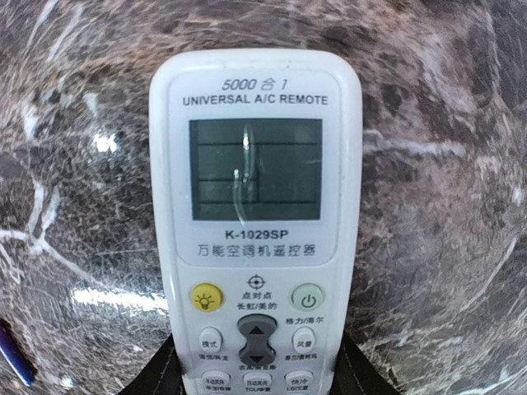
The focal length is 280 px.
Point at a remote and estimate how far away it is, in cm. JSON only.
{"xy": [257, 127], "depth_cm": 6.0}
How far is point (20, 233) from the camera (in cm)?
8.9
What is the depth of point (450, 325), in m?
0.10
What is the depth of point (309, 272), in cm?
6.7
